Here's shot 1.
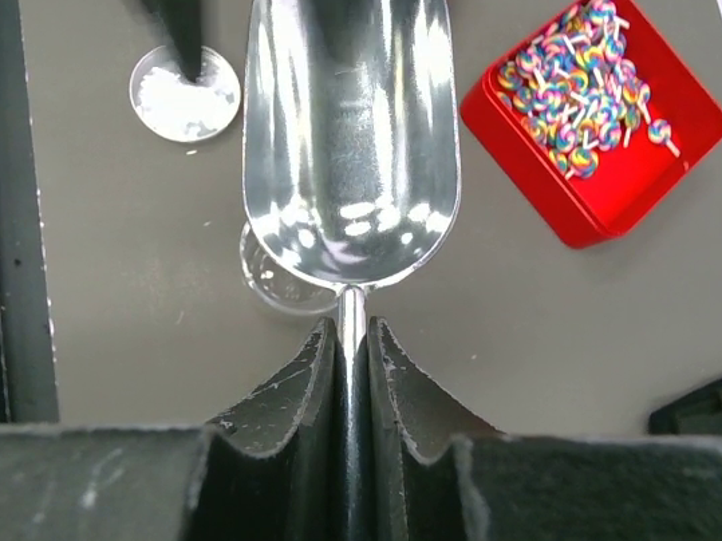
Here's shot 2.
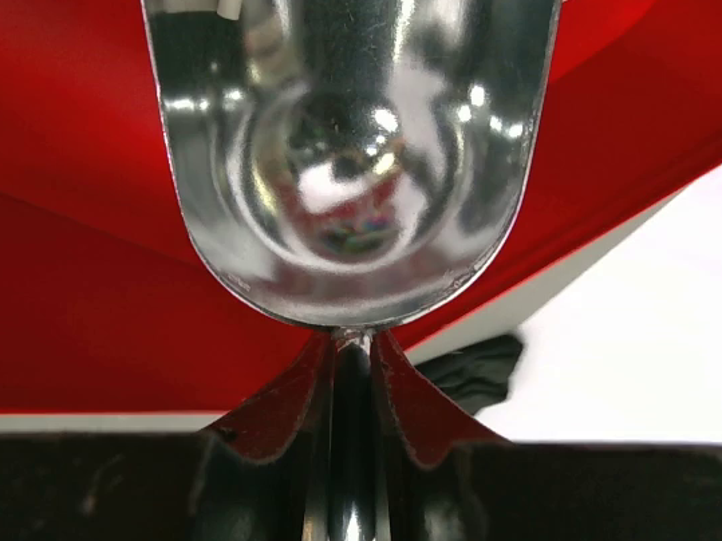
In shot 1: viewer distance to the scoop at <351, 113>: 13.2cm.
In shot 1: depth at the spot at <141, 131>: 42.8cm.
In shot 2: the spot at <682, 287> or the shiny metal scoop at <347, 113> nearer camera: The shiny metal scoop at <347, 113>.
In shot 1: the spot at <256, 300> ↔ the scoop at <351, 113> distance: 30.9cm.
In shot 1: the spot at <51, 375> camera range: 38.9cm.
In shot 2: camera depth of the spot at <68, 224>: 15.8cm.
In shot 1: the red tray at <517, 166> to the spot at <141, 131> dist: 32.3cm.
